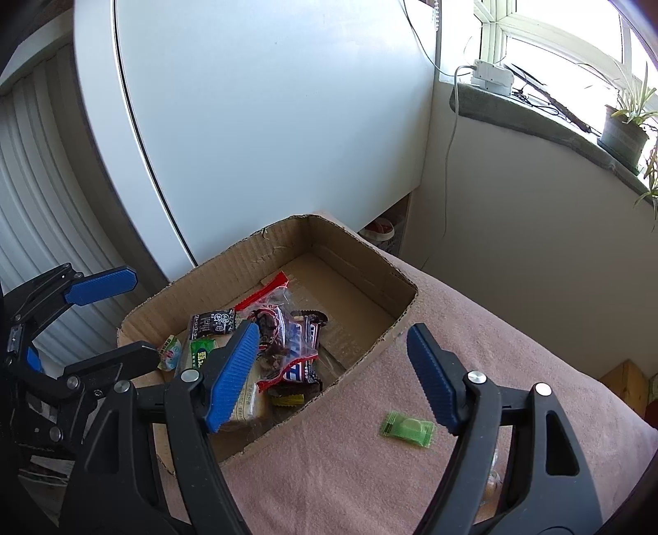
**Between the small green candy @ (407, 428) and the tall white cabinet @ (267, 124), which is at greater depth?
A: the small green candy B: the tall white cabinet**
B

**What depth does the camera see the pink cloth @ (494, 329) at?
A: 8.1 centimetres B: 23.7 centimetres C: 13.9 centimetres D: 40.4 centimetres**
B

**Along the viewing direction, how far away is the cardboard box @ (362, 243)?
A: 15.7 centimetres B: 40.2 centimetres C: 9.8 centimetres D: 25.1 centimetres**
D

**the depth at pixel (249, 251)?
A: 18.2 centimetres B: 41.1 centimetres C: 12.1 centimetres D: 27.3 centimetres**
D

**Depth check: is pixel (383, 329) in front of pixel (357, 151) from the camera's point of view?
A: No B: Yes**
B

**distance camera pixel (422, 447)
A: 44.0 centimetres B: 26.9 centimetres C: 10.1 centimetres D: 16.5 centimetres**
D

**What's the camera's distance to pixel (336, 320)?
A: 25.9 centimetres B: 46.9 centimetres**
A

**Distance from pixel (380, 142) to the small green candy @ (407, 428)?
A: 9.1 centimetres B: 46.6 centimetres C: 15.7 centimetres D: 27.1 centimetres**
B

